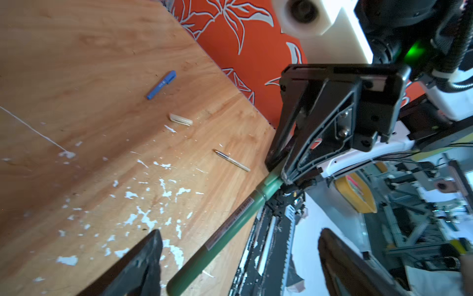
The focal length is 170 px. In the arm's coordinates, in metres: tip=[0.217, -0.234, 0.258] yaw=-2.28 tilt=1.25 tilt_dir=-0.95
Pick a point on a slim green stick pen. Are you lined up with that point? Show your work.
Slim green stick pen: at (219, 238)
Going straight down, the gripper lands at: (219, 245)
Gap right in the picture ~ 0.000 m
Gap up in the picture ~ 0.004 m
Picture right, in the arm's axes = (cos(yaw), sin(yaw)) = (cos(-2.28), sin(-2.28)) = (-0.651, -0.759)
Picture up, in the arm's axes = (-sin(yaw), cos(yaw)) = (0.759, -0.651)
Move = gap right * picture right + gap up * picture up = 0.000 * (-0.651, -0.759) + 0.004 * (0.759, -0.651) = (0.003, -0.003) m
New position = tip + move = (0.217, -0.234) + (0.003, -0.003) = (0.220, -0.237) m
Distance to move = sqrt(0.003**2 + (-0.003)**2) = 0.004 m
Lined up (within 0.02 m)? 0.004 < 0.02, so yes
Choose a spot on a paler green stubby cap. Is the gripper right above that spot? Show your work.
Paler green stubby cap: at (271, 185)
Going straight down, the gripper lands at: (219, 245)
Gap right in the picture ~ 0.029 m
Gap up in the picture ~ 0.037 m
Picture right, in the arm's axes = (cos(yaw), sin(yaw)) = (cos(-2.28), sin(-2.28)) = (-0.651, -0.759)
Picture up, in the arm's axes = (-sin(yaw), cos(yaw)) = (0.759, -0.651)
Move = gap right * picture right + gap up * picture up = 0.029 * (-0.651, -0.759) + 0.037 * (0.759, -0.651) = (0.009, -0.046) m
New position = tip + move = (0.217, -0.234) + (0.009, -0.046) = (0.226, -0.280) m
Distance to move = sqrt(0.009**2 + (-0.046)**2) = 0.047 m
Lined up (within 0.02 m)? 0.047 >= 0.02, so no
